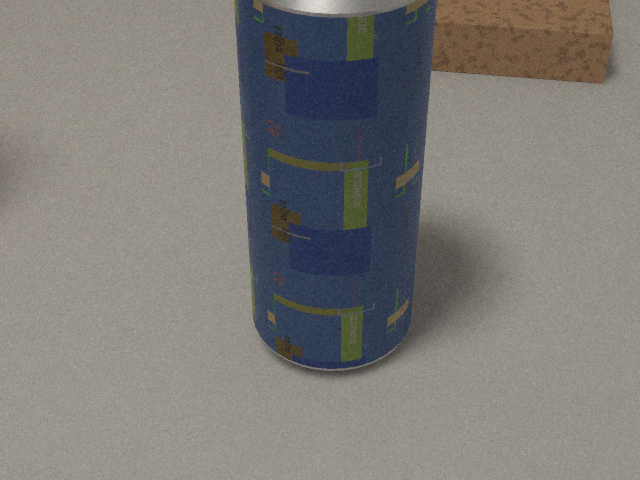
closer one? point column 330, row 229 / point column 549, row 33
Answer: point column 330, row 229
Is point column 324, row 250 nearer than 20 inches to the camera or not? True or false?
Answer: True.
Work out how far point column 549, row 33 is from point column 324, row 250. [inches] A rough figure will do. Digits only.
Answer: 8
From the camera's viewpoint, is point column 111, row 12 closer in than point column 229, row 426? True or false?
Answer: False.
